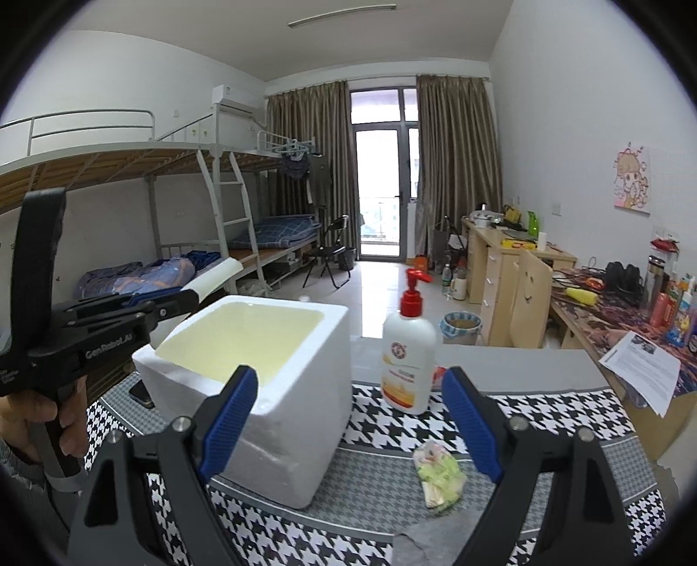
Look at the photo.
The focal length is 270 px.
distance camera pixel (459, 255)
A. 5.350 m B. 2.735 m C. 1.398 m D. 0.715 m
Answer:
B
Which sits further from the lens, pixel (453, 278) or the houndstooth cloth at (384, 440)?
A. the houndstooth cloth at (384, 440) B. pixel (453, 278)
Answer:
B
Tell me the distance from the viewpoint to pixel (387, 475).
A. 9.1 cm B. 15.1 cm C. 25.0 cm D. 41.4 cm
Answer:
C
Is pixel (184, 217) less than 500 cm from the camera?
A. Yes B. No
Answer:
A
